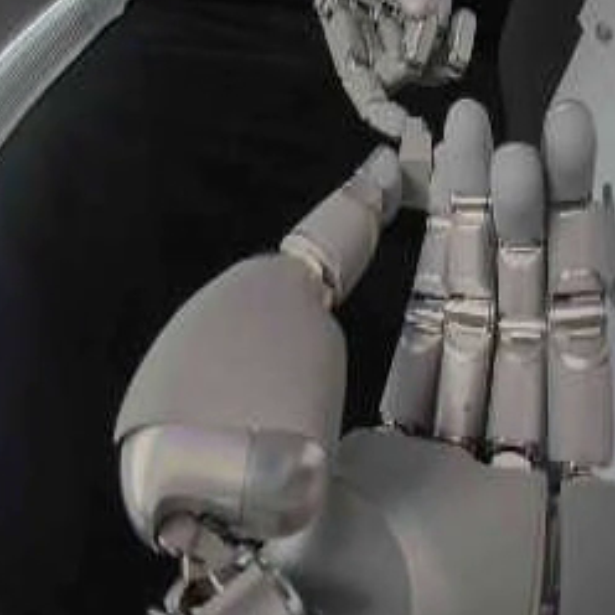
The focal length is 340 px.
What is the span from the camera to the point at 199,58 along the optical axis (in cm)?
105.3

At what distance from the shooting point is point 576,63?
241 mm

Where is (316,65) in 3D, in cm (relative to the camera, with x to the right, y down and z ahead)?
(1.1, -62.5, 96.5)

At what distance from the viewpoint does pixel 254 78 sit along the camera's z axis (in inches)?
38.67

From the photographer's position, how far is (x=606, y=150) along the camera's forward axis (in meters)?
0.199

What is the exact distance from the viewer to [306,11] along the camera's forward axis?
106.0 cm

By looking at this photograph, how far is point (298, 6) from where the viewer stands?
3.483 ft

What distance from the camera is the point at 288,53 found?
1000mm

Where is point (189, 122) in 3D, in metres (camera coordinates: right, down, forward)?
(-0.387, -0.448, 0.960)

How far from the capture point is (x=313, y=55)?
3.221 feet

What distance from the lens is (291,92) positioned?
942mm

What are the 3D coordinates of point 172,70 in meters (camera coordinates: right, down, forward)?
(-0.524, -0.664, 1.052)
